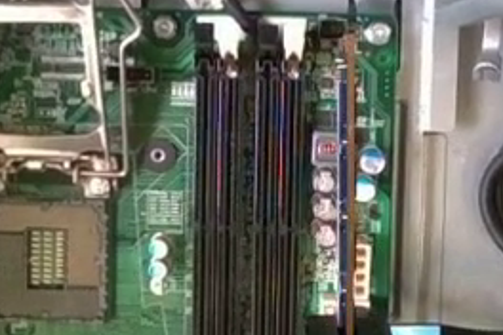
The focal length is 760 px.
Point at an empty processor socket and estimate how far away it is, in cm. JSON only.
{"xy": [46, 252], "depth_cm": 25.6}
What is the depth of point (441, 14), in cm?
24.8
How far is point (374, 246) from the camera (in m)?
0.26
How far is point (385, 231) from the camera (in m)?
0.26
